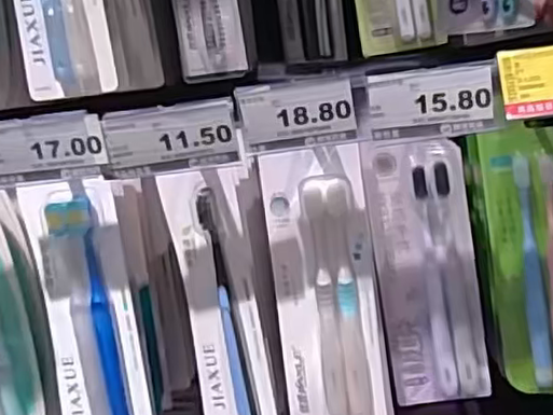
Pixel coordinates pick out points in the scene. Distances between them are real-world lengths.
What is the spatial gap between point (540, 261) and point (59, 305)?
0.358 m

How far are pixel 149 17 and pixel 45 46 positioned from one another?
0.119 m

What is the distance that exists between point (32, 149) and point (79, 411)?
0.213 metres

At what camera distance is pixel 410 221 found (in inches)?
20.48

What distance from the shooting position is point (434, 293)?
533 millimetres

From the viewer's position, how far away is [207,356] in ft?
1.776

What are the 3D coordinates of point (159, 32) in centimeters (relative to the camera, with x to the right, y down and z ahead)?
(-10.7, -16.2, 63.2)

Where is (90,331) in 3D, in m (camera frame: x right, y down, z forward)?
(-0.134, 0.088, 0.520)

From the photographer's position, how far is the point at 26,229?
1.695 feet

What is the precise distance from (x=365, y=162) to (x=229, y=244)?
0.117 m

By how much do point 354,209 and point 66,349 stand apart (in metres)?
0.236

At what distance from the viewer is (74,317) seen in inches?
20.37

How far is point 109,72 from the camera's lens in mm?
507

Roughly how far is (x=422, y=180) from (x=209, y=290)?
0.581ft

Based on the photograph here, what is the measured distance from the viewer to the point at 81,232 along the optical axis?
1.638 ft

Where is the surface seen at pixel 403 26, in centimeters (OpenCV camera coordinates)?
(10.7, -15.3, 56.9)

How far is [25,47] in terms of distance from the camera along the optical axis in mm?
510

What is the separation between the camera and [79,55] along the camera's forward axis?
1.648 ft
